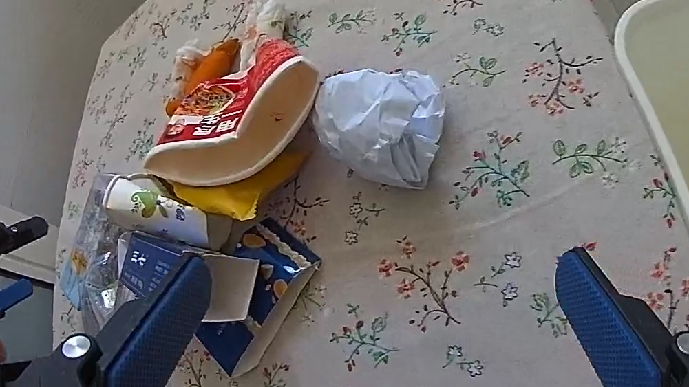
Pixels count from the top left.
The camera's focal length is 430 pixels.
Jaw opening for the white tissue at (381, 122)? ~7.5 cm
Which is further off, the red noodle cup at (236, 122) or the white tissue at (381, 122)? The red noodle cup
